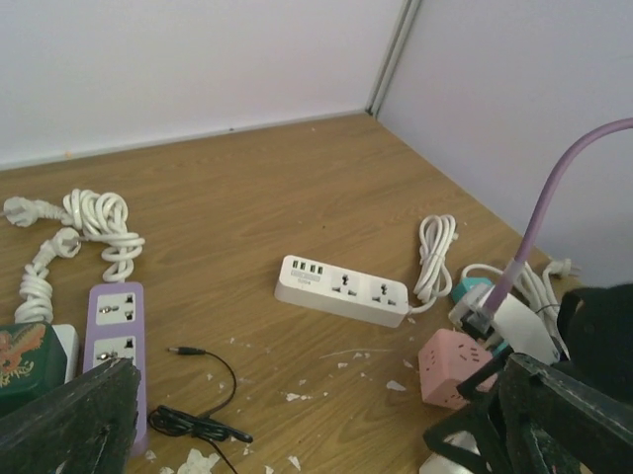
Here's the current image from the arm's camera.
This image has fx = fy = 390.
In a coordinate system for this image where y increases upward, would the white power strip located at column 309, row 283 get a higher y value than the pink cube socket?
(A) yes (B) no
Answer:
A
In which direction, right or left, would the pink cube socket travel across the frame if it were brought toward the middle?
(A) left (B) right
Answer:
A
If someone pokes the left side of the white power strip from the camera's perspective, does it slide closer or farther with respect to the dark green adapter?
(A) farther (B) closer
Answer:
A
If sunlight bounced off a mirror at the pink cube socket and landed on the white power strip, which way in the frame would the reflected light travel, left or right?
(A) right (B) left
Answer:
B
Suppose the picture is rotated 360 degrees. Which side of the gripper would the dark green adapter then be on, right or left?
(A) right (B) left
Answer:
B
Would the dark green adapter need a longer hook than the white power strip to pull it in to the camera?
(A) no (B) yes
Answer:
A
